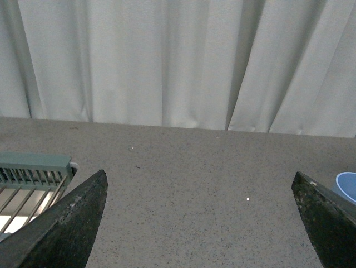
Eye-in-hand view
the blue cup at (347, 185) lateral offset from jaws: Right by 11.3in.
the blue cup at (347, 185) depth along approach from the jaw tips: 8.4in.
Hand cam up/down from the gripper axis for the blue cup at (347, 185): Down.
